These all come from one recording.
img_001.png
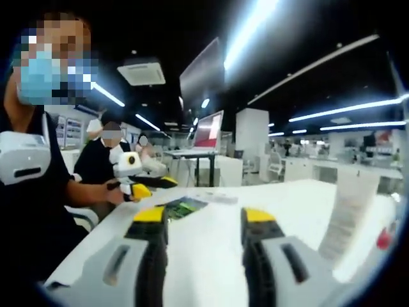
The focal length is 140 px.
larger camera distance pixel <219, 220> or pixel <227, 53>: Pixel <227, 53>.
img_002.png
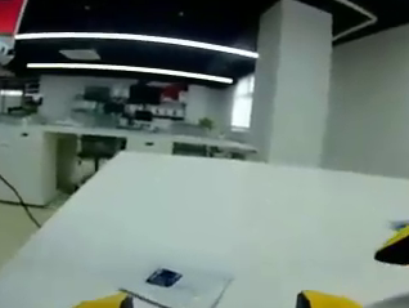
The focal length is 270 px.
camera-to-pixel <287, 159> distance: 111.9 inches.
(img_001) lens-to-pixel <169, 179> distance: 12.4 inches.
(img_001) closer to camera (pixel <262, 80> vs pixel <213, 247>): Pixel <213, 247>.
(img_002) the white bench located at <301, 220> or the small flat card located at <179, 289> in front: The small flat card.
